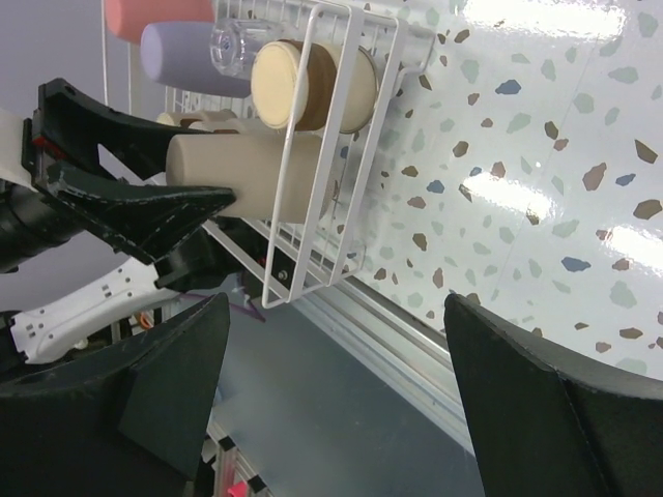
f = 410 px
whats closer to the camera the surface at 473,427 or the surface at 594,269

surface at 473,427

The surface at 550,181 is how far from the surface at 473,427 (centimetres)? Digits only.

25.0

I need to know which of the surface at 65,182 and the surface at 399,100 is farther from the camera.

surface at 399,100

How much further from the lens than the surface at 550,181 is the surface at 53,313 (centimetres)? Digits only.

18.9

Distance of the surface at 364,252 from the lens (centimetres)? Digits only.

46.2

